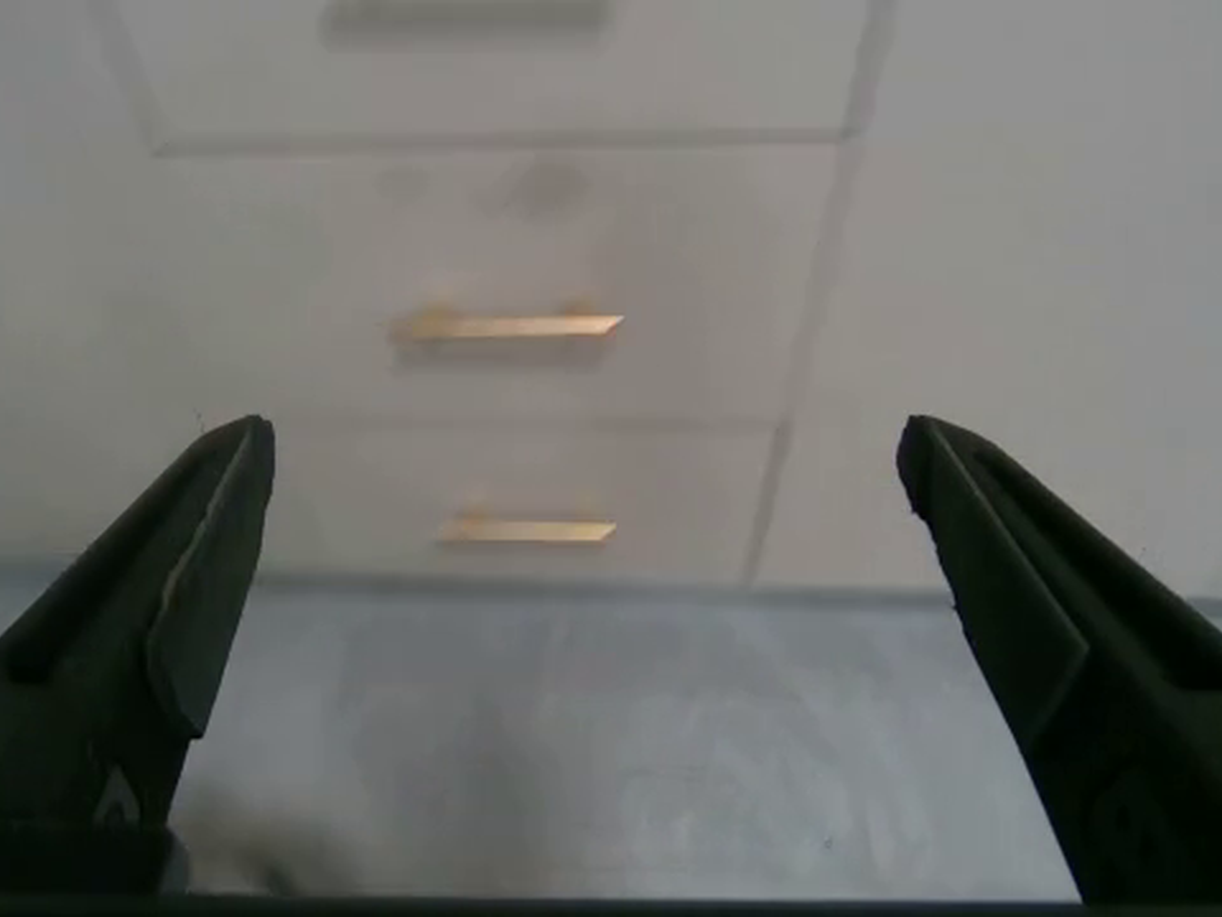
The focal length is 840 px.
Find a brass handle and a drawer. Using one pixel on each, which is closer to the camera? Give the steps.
Brass handle: pixel (436, 322), depth ~ 57.8 cm
Drawer: pixel (362, 72), depth ~ 44.8 cm
Compare the depths: 44.8 < 57.8
Closer to the camera: drawer
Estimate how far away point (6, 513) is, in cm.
79.6
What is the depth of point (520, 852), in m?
0.67
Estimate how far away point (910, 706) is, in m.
0.72
